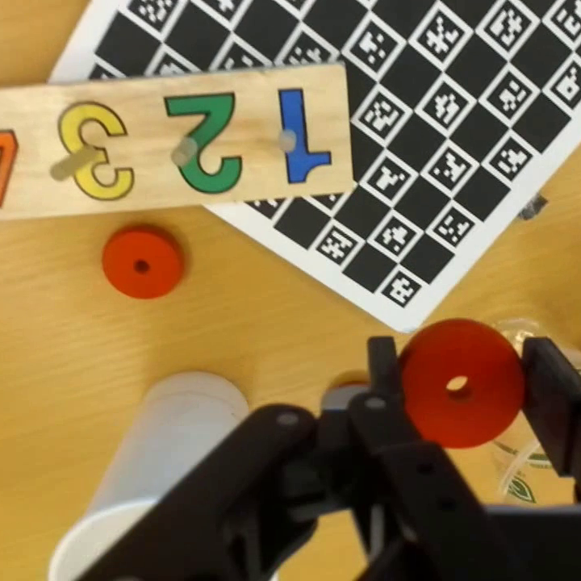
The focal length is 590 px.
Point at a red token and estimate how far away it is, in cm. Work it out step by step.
Location: (463, 420)
Endpoints: (456, 319), (470, 448)
Size in the image = √((470 − 456)² + (448 − 319)²) = 130 px
True size ≈ 3.7 cm
Distance from the camera = focal length × true size / size in the image = 590 × 3.7 / 130 = 16.8 cm
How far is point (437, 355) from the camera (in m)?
0.165
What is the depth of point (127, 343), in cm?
30.7
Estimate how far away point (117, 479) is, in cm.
23.8
